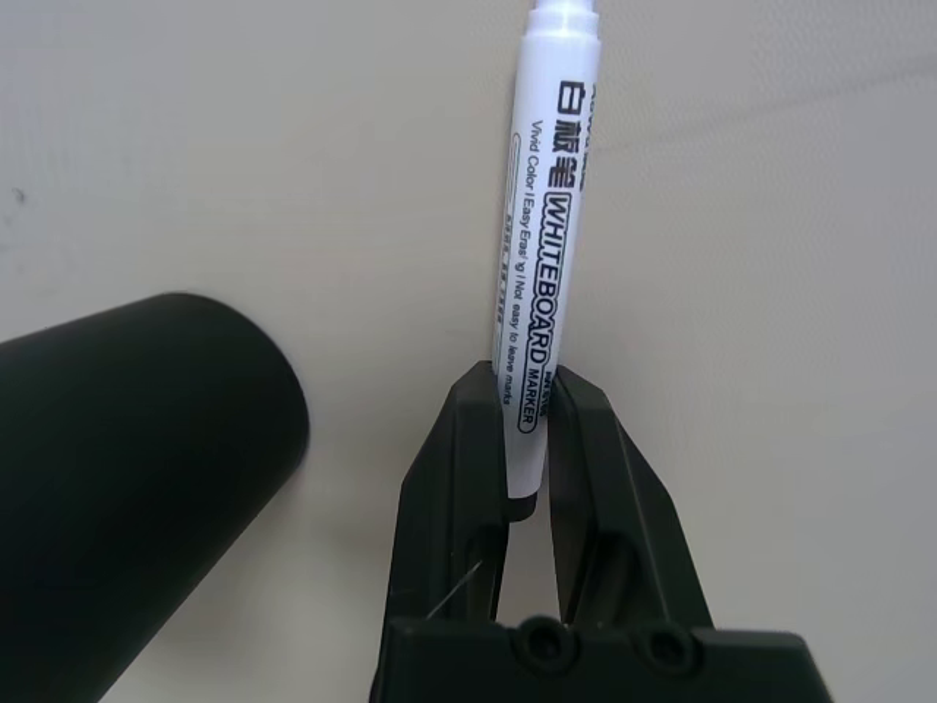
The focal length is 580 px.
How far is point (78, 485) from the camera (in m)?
0.091
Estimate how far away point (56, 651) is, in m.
0.083
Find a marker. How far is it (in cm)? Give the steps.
Location: (545, 236)
Endpoints: (502, 244), (573, 252)
Apparent size = sqrt((573 - 502)^2 + (252 - 244)^2) = 71 px
Physical size: about 1.4 cm
Distance = focal length * physical size / apparent size = 580 * 1.4 / 71 = 11.4 cm
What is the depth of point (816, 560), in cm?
12.9
